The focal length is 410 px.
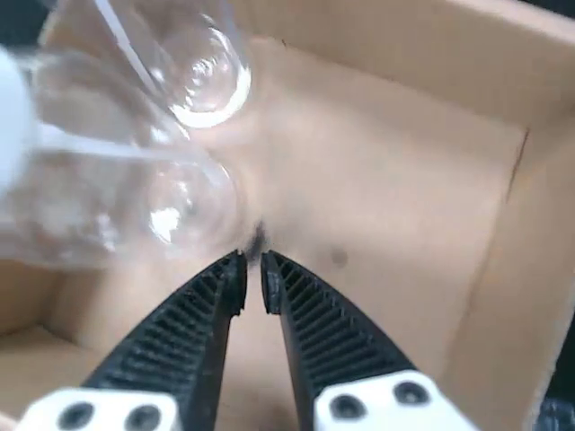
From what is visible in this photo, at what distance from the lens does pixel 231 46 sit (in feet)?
0.527

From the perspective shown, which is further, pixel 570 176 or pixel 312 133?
pixel 312 133

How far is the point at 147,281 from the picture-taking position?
0.161m

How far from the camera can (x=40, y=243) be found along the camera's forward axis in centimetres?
14.7

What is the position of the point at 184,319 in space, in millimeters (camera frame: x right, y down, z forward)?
(-24, 27, 101)

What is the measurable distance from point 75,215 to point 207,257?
0.052 meters

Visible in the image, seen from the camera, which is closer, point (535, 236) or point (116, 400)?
point (116, 400)

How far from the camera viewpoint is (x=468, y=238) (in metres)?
0.149

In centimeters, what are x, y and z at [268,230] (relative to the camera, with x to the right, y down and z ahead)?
(-0.5, 0.8, 15.8)

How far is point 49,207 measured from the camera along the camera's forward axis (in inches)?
5.70

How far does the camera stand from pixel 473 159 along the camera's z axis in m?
0.150

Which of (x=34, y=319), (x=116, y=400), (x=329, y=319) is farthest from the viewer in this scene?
(x=34, y=319)

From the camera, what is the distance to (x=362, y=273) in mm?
153

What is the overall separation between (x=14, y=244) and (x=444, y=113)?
15.8cm

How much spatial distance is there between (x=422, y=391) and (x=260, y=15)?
12.6cm

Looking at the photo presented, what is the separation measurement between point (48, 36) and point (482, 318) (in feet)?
0.530

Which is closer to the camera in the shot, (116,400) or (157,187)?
(116,400)

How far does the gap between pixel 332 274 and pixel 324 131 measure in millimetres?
55

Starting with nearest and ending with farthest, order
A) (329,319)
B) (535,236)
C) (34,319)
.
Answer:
1. (329,319)
2. (535,236)
3. (34,319)

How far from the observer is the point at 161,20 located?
0.514 feet

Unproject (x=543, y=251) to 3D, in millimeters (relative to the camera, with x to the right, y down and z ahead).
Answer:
(73, 12, 114)

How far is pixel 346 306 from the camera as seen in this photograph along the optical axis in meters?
0.103

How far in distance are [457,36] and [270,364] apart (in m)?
0.125
